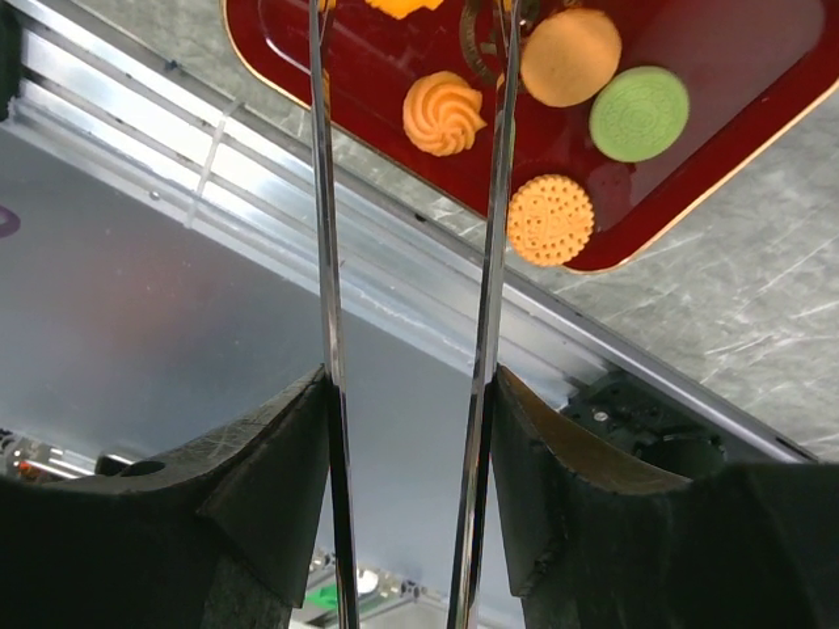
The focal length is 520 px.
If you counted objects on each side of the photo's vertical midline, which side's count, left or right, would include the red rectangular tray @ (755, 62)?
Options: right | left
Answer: right
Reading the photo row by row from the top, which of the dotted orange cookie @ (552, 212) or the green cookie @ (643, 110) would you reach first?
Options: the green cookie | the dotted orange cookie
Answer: the green cookie
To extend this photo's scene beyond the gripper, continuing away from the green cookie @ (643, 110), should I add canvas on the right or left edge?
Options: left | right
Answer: left
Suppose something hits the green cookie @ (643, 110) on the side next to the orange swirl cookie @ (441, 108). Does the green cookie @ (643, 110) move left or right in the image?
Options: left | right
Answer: right
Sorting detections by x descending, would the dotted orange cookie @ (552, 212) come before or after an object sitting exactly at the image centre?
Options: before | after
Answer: before
